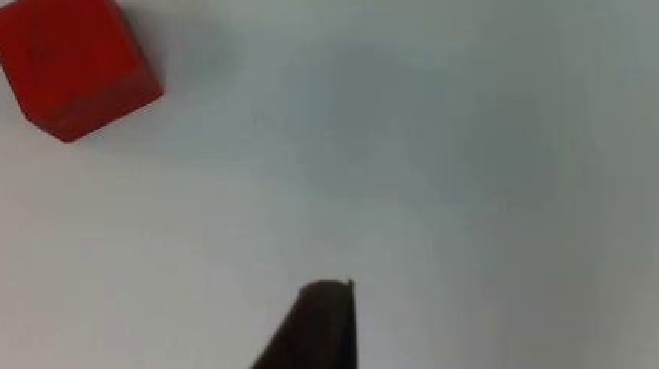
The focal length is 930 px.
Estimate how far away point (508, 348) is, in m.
0.40
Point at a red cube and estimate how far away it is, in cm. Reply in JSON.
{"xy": [69, 52], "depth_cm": 38.3}
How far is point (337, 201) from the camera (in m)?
0.41
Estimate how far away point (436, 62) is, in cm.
43.2
